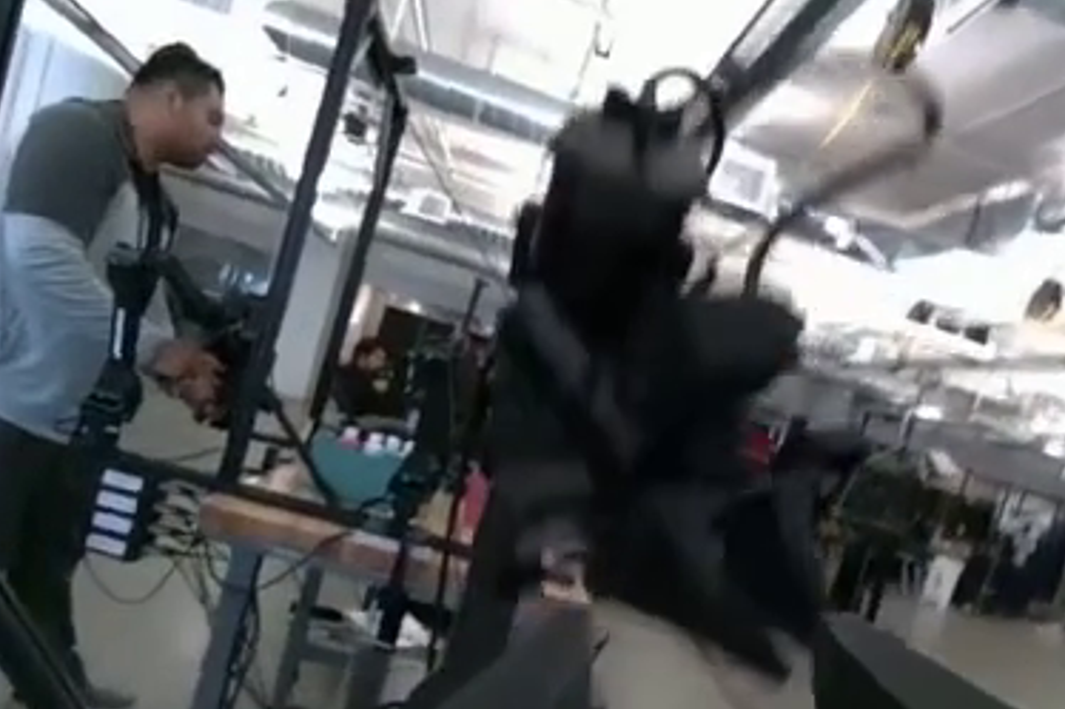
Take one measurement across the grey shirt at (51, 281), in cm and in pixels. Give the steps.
Physical size: about 72.6 cm
Opposite edges: (24, 428), (86, 100)
Apparent size = sqrt((86 - 24)^2 + (428 - 100)^2) = 334 px
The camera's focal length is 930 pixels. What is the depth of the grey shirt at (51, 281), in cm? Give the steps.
Distance = focal length * physical size / apparent size = 930 * 72.6 / 334 = 202.1 cm
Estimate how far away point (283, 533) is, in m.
1.737
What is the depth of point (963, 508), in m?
5.222
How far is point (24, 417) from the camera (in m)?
1.885
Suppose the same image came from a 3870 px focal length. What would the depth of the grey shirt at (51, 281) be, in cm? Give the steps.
Distance = focal length * physical size / apparent size = 3870 * 72.6 / 334 = 841.2 cm
